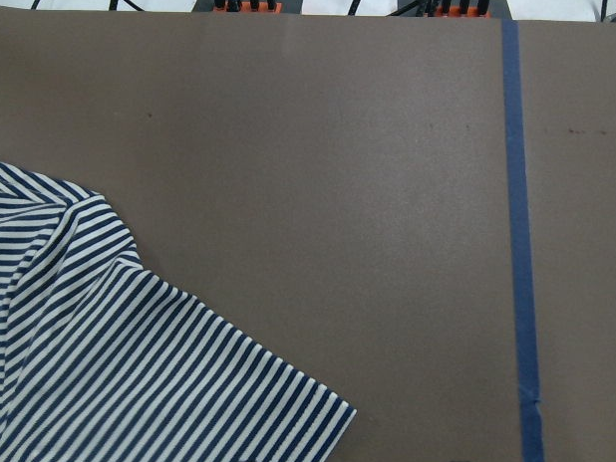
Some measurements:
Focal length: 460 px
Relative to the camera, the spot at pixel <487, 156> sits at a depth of 0.26 meters.
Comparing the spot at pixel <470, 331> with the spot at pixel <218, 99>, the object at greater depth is the spot at pixel <218, 99>.
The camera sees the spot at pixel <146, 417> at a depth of 0.22 meters.
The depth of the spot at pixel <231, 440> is 0.22 meters.
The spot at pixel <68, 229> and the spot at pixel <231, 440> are 0.14 meters apart.
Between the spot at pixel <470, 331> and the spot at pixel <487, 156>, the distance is 0.10 meters.
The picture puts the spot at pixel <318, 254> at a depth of 0.25 meters.
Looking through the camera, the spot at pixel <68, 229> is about 0.25 meters away.
